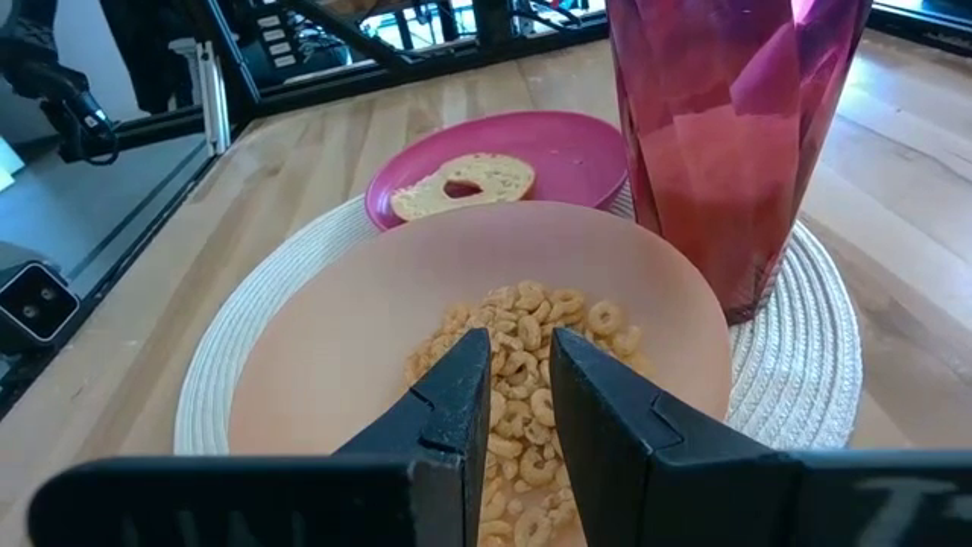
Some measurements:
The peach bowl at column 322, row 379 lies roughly 130 mm from the fingertips.
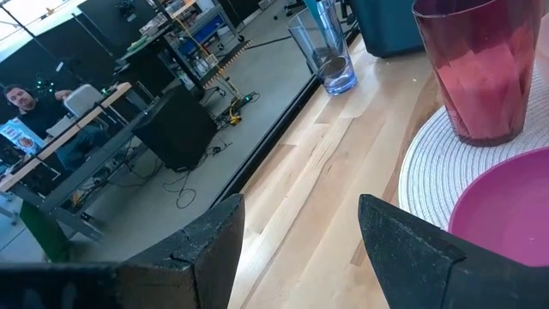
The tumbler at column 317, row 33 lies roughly 413 mm from the fingertips.
